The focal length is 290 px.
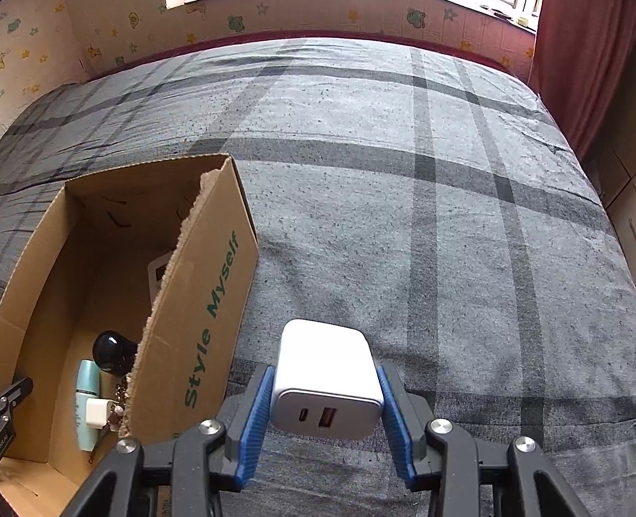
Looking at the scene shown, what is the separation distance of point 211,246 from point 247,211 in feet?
0.224

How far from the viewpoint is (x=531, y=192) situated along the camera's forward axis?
1.083 feet

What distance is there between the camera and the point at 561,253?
0.890ft

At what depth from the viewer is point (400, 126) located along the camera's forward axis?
0.405 meters

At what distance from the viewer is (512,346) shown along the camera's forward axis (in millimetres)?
215

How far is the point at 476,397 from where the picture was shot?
0.635 feet

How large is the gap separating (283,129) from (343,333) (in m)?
0.362

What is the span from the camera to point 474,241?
283mm

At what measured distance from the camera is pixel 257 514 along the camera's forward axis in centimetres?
15.0

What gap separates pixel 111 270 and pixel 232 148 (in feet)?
0.747

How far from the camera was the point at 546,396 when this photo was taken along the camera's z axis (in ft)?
0.601

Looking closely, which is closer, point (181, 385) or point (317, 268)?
point (181, 385)

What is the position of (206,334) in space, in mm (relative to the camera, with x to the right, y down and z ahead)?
(-72, 47, 175)

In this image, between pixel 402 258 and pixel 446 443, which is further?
pixel 402 258

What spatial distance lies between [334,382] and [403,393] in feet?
0.082

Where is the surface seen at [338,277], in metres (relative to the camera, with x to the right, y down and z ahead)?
(0.018, 0.017, 0.264)

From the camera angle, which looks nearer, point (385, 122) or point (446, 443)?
point (446, 443)

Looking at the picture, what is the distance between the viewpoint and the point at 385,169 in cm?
34.5

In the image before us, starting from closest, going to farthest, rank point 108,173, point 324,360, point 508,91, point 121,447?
point 121,447 → point 324,360 → point 108,173 → point 508,91

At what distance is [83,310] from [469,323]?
0.407 m

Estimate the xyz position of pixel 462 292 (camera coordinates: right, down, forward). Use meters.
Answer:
(0.136, 0.029, 0.250)

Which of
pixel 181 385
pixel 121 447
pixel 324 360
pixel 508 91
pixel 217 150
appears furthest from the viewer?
pixel 508 91

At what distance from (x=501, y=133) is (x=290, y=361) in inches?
20.97
